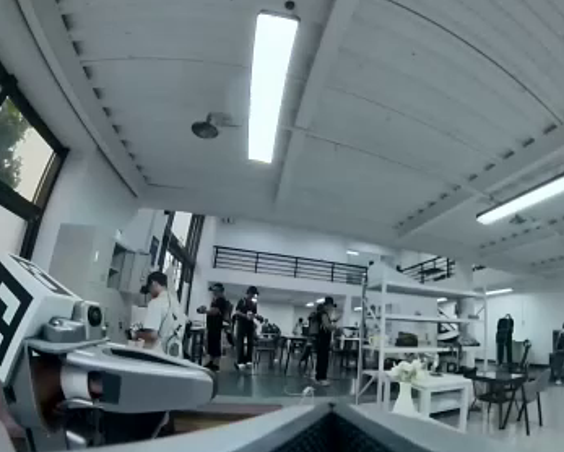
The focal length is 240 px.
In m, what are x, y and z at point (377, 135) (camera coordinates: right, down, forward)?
(0.840, -0.862, 2.137)

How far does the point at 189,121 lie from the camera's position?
2.332 meters

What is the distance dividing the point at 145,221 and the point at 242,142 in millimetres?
2147

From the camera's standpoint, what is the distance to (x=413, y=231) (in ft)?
10.769

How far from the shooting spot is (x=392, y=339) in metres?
2.959

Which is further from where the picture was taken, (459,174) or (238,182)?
(238,182)

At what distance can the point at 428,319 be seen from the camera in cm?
267.2

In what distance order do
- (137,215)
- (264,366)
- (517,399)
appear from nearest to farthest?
(517,399), (137,215), (264,366)

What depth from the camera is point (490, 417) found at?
1886 millimetres

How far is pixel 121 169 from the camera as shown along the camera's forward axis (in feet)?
9.044

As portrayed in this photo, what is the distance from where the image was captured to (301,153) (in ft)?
8.344

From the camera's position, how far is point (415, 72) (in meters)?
1.503

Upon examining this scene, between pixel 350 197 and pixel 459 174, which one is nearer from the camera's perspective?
pixel 459 174

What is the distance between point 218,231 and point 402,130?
3.644 metres

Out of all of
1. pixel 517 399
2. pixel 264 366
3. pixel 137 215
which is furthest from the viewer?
pixel 264 366

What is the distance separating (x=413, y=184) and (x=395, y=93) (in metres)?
1.284

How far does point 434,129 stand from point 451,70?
0.592m

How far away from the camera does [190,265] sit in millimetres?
4747

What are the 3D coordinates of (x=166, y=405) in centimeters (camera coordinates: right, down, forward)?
(-8.0, 10.8, 12.8)

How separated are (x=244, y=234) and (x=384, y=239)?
8.301 feet

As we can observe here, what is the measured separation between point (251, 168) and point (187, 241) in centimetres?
261.9

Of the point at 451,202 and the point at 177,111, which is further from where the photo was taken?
the point at 451,202

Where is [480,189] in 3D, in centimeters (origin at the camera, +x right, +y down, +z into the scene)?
(209.5, -50.9, 214.5)
